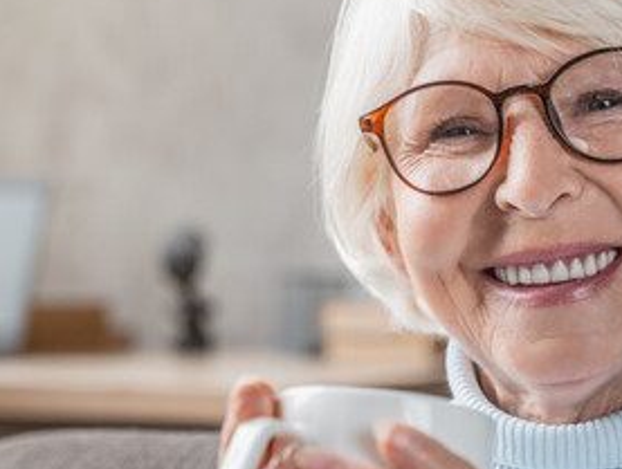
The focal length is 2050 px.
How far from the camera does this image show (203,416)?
226 centimetres

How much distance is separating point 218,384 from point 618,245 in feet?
4.18

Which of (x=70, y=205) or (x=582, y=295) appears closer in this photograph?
(x=582, y=295)

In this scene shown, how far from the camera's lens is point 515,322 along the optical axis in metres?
1.06

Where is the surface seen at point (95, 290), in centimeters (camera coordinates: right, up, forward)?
(-33, -9, 313)

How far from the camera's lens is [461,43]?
3.56ft

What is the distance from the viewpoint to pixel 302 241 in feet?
9.67

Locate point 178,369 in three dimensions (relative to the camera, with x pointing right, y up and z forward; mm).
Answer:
(-167, -169, 2576)

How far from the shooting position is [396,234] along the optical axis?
1.20 m

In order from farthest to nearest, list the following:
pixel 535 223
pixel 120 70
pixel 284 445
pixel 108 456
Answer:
pixel 120 70, pixel 108 456, pixel 535 223, pixel 284 445

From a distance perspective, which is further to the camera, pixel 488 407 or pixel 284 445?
pixel 488 407

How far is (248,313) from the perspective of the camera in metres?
2.99

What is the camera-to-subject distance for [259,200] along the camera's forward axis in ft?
9.80

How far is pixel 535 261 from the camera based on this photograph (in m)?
1.06

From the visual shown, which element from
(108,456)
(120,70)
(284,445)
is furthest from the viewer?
(120,70)

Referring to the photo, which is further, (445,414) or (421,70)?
(421,70)

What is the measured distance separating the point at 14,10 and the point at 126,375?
3.01 ft

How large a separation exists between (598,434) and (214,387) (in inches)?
48.1

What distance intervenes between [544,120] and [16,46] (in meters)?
2.21

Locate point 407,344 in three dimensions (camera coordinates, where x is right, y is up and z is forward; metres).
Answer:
(0.12, -0.13, 2.45)

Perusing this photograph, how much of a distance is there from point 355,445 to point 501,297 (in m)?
0.31

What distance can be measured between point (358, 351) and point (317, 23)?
656 millimetres

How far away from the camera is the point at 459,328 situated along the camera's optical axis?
1.10 m
